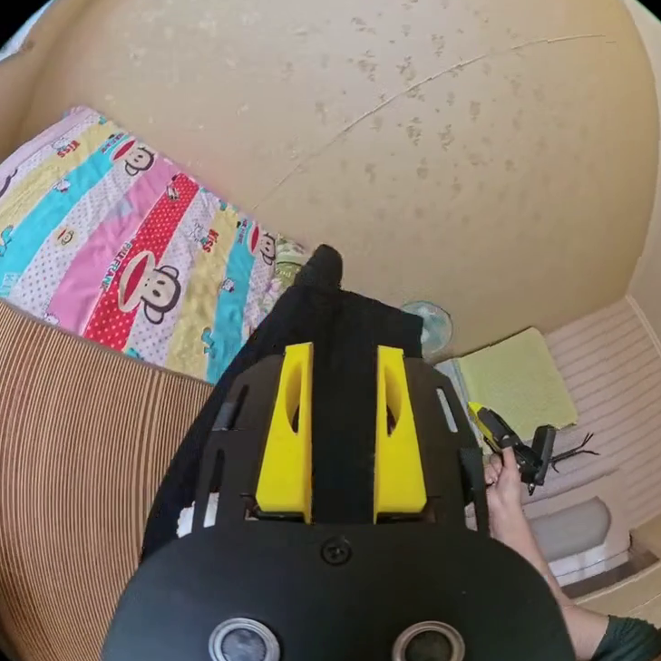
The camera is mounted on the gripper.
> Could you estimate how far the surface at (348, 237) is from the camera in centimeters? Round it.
I'd estimate 114 centimeters.
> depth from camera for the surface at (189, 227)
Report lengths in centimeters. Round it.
It's roughly 73 centimeters from the lens.
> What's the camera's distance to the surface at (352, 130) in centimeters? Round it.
75 centimeters from the camera.
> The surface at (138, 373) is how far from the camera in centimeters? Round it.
I'd say 46 centimeters.
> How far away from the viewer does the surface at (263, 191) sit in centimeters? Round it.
92 centimeters or so.
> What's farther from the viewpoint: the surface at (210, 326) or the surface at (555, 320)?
the surface at (555, 320)
